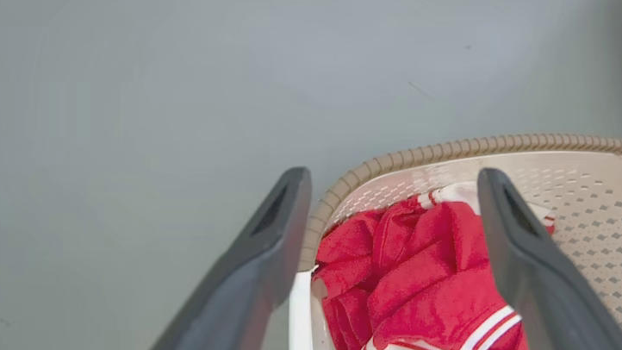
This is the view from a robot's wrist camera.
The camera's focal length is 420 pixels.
- Depth to the spot at pixel column 454, row 183, please. [millimetres] Answer in JSON.
- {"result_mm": 301}
- What distance separates the spot at pixel column 230, row 205 from the spot at pixel column 439, row 224 in millimetres? Answer in JSON.
- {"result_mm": 180}
- How far is the spot at pixel column 245, row 53 to the spot at pixel column 92, row 144 in millimetres? Answer in JSON.
- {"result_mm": 153}
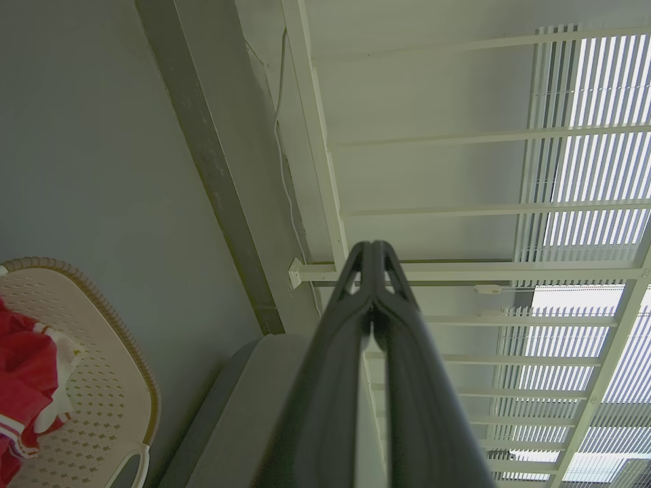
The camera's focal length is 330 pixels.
- Depth to the spot at pixel column 136, row 394, please. [millimetres] Answer in JSON.
- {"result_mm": 446}
- What distance separates the spot at pixel column 125, row 240 from the spot at pixel column 201, row 161 in millimetres? Answer in JSON.
- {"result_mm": 238}
- How far is the spot at pixel column 68, row 205 to the spot at pixel column 106, row 333 in millimetres? Answer in JSON.
- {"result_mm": 203}
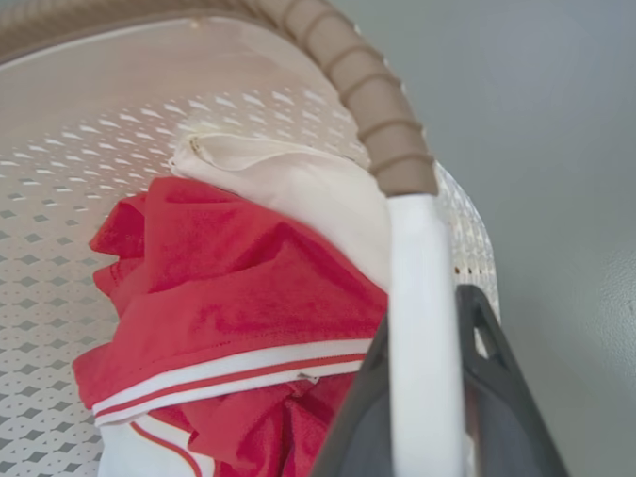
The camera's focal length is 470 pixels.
- Depth to the spot at pixel column 73, row 177, please. [millimetres] Answer in JSON.
- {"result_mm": 250}
- What distance separates the spot at pixel column 35, row 220 from the spot at pixel column 73, row 177 in millimetres? Answer in JSON.
- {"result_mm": 35}
- How far is the spot at pixel column 110, row 217 to the spot at pixel column 206, row 353 in millimetres? Answer in JSON.
- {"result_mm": 132}
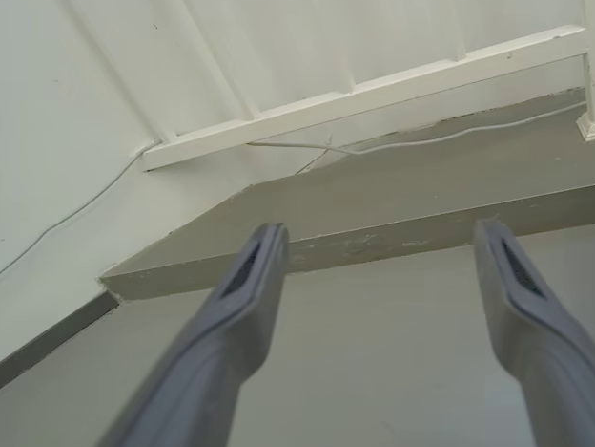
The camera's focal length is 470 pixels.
- Depth to the spot at pixel column 176, row 115, please. [millimetres] Answer in JSON.
- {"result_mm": 967}
- What distance separates the spot at pixel column 176, row 115 from the spot at pixel column 582, row 258 in millimetres? Answer in JSON.
- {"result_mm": 784}
- How far is the spot at pixel column 83, row 88 to the spot at pixel column 224, row 335 in millimetres? Answer in JSON.
- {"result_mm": 929}
